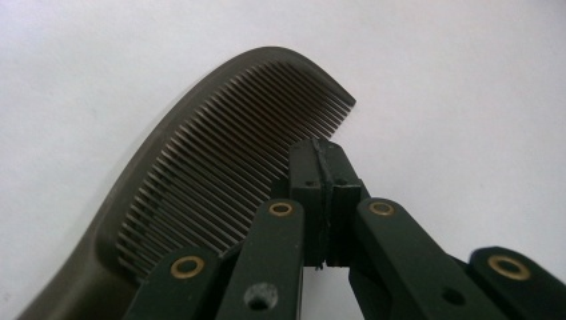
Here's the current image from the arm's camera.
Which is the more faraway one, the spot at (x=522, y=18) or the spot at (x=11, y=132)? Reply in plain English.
The spot at (x=522, y=18), it's more distant.

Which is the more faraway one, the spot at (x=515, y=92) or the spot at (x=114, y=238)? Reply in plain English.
The spot at (x=515, y=92), it's more distant.

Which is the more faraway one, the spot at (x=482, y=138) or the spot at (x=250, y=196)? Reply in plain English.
The spot at (x=482, y=138), it's more distant.

